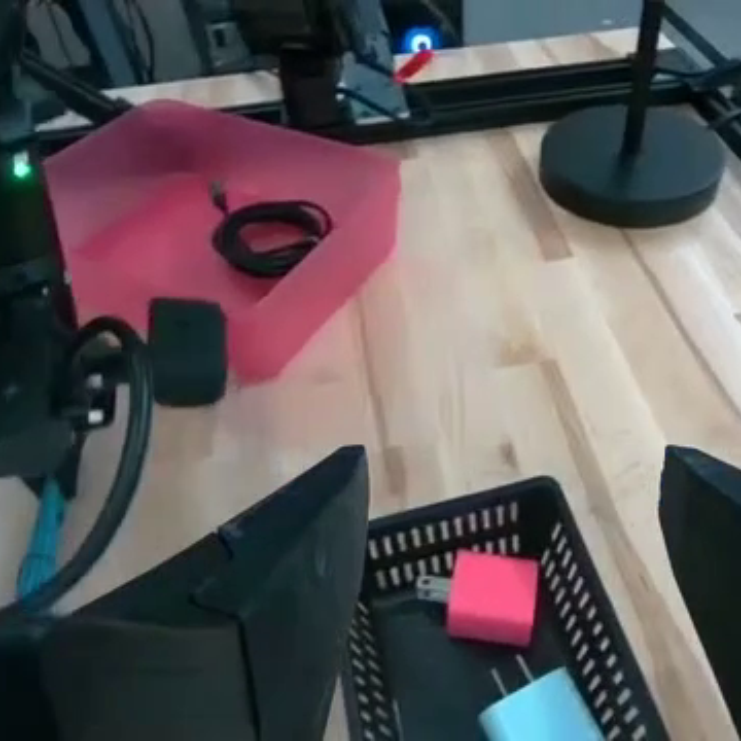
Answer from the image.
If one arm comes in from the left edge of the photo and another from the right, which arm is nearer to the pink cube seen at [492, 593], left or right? right
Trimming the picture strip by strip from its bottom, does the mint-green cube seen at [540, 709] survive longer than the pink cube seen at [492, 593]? no
